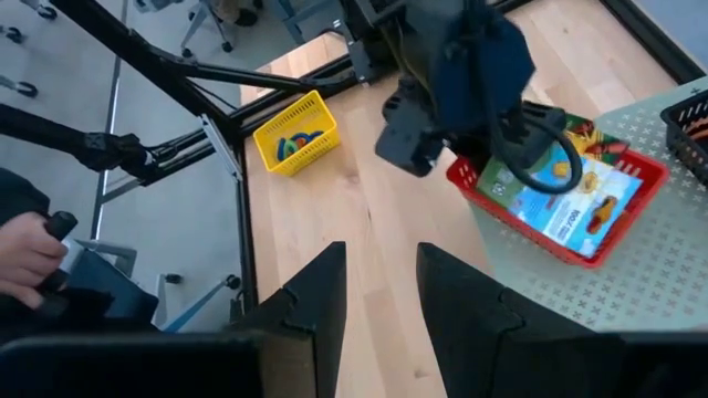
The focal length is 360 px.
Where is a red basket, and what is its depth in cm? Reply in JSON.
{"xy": [653, 171], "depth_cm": 26.5}
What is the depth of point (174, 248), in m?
1.88
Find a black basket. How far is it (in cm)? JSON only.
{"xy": [687, 112], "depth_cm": 31.8}
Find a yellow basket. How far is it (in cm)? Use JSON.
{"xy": [305, 116], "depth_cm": 71.8}
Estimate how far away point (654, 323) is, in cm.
30.3
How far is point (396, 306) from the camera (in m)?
0.53
